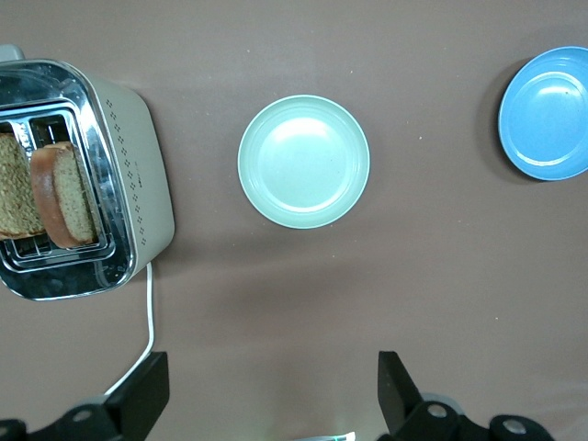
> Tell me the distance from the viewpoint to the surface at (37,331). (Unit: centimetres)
58.6
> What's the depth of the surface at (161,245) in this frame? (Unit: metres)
0.496
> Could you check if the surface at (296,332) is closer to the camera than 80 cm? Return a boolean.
True
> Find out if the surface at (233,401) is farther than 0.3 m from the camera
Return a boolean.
True
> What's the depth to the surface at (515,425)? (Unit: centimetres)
9.4
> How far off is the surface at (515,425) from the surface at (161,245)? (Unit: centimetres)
47.3
